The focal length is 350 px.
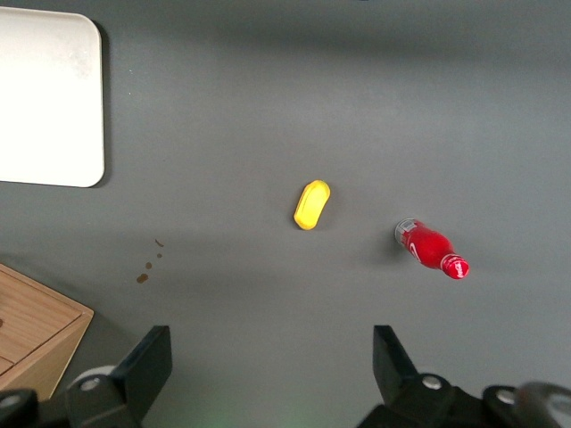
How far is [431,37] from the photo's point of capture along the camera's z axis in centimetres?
54.4

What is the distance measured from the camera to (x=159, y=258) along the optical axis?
60.2cm

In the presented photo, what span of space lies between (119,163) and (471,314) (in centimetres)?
68.0

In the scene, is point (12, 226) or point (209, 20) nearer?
point (209, 20)

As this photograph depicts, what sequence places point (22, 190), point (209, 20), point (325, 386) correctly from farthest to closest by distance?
1. point (325, 386)
2. point (22, 190)
3. point (209, 20)

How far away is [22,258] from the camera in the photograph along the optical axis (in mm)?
597

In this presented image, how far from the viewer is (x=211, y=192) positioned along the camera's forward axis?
0.583 metres

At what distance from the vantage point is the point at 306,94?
1.827 feet

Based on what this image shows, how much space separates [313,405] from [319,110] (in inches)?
21.64

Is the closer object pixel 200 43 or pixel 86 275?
pixel 200 43

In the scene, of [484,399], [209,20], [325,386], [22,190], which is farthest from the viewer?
[325,386]

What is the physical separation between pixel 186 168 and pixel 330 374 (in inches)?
18.22

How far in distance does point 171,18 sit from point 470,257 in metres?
0.642

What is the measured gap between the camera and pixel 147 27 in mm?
533

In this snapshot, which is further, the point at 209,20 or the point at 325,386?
the point at 325,386

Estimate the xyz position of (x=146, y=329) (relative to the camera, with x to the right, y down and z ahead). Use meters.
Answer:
(-0.261, 0.211, 0.626)

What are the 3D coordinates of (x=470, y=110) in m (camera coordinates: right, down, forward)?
(0.300, -0.174, 0.566)

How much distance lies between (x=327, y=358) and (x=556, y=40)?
664mm

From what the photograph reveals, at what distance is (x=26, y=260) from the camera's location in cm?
59.7

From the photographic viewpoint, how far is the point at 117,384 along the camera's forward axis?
10.4 cm

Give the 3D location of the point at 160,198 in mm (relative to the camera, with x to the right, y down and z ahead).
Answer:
(-220, -27, 583)

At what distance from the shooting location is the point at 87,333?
624mm

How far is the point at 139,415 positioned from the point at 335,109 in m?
0.525
